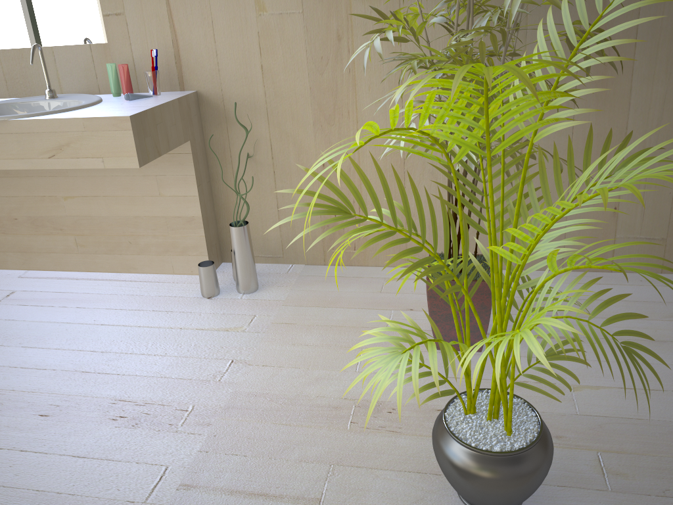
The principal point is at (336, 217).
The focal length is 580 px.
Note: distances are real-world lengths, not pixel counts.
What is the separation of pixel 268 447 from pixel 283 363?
14.7 inches

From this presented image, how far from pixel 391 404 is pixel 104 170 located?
156 centimetres

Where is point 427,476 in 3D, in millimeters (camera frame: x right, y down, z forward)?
(218, 619, 1393)

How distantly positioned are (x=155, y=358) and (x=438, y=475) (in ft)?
3.37

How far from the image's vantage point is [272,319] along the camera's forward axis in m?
2.14

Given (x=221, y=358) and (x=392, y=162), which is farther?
(x=392, y=162)

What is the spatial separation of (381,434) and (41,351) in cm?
126

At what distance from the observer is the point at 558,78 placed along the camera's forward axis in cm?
100

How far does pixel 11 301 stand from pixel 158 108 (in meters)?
1.09

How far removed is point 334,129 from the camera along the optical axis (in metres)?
2.33

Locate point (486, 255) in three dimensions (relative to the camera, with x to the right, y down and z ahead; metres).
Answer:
(0.34, 0.09, 1.31)

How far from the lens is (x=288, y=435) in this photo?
61.3 inches

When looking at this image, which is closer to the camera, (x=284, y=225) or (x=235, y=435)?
(x=235, y=435)

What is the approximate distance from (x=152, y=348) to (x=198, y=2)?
4.30ft

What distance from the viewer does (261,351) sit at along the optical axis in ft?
6.38

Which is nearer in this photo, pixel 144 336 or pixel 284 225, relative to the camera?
pixel 144 336

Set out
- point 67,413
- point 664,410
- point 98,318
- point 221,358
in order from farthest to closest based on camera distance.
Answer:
point 98,318, point 221,358, point 67,413, point 664,410

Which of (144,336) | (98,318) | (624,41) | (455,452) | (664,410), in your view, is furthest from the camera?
(98,318)

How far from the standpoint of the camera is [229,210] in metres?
2.55

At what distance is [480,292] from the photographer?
1752 mm

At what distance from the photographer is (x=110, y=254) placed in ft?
8.51

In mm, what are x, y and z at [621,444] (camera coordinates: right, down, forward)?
(709, 564, 1448)

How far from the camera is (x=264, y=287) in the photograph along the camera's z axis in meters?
2.39
